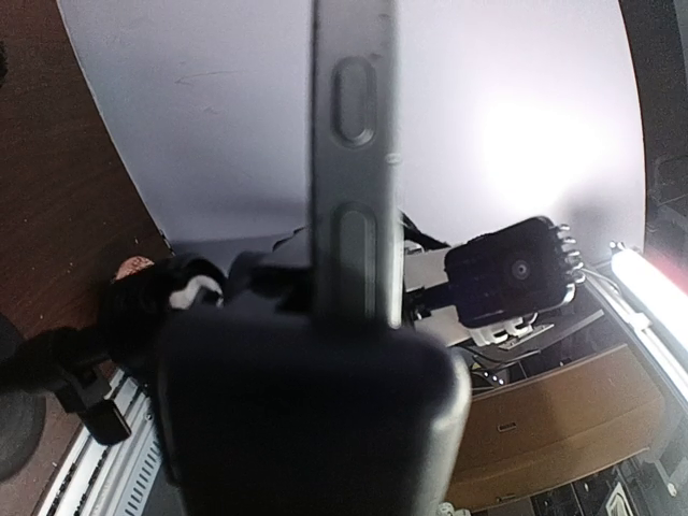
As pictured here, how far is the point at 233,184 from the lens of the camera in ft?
2.009

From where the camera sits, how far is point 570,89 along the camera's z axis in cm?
50.2

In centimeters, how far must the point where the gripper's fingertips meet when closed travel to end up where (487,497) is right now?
304.4

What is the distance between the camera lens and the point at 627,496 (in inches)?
105.90

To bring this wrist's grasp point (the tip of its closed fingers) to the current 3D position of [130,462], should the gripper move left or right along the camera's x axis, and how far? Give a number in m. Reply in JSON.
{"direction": "left", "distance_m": 0.286}

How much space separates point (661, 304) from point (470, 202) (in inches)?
14.72

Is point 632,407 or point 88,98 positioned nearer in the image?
point 88,98

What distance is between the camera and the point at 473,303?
0.137m

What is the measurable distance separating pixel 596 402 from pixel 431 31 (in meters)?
2.822

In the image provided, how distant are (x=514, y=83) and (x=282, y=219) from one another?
0.475 m

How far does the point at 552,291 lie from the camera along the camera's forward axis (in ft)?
0.395

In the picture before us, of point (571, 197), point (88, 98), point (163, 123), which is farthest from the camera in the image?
point (571, 197)

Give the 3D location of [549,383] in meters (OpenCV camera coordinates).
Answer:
(1.585, 0.929, 2.537)

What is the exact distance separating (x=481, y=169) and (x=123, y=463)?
0.702 meters

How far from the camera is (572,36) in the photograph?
1.488 ft

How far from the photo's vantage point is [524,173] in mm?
586

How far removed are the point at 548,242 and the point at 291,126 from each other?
0.527 meters

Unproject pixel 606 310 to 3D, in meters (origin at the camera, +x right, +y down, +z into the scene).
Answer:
(0.438, 0.072, 0.519)

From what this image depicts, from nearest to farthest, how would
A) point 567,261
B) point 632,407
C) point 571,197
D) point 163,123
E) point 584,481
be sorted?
point 567,261, point 163,123, point 571,197, point 632,407, point 584,481

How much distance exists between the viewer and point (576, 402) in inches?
90.41

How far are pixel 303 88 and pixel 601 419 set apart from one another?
2.830 meters

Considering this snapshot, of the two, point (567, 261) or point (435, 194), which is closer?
point (567, 261)

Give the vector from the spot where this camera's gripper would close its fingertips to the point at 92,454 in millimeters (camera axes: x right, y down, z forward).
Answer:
(-307, 165, 217)

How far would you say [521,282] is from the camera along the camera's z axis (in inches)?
5.05

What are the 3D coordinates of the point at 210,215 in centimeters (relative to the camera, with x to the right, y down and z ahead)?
(-27.0, -9.9, 64.1)

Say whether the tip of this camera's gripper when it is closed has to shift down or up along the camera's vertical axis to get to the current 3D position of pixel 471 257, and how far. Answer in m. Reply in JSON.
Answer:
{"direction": "up", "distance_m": 0.057}
